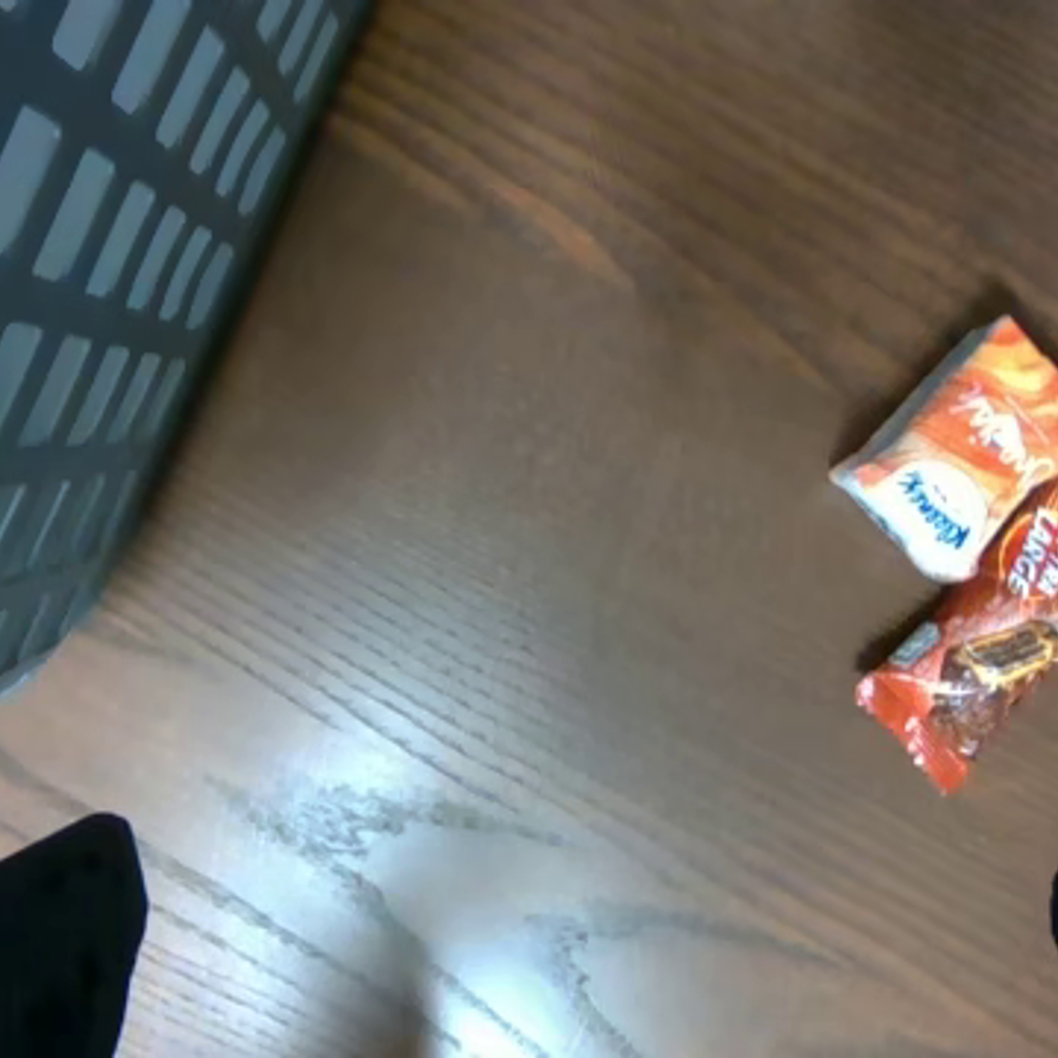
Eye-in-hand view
How wide do my fingers need to spread to hold the orange snack packet at (994, 424)? ~48 millimeters.
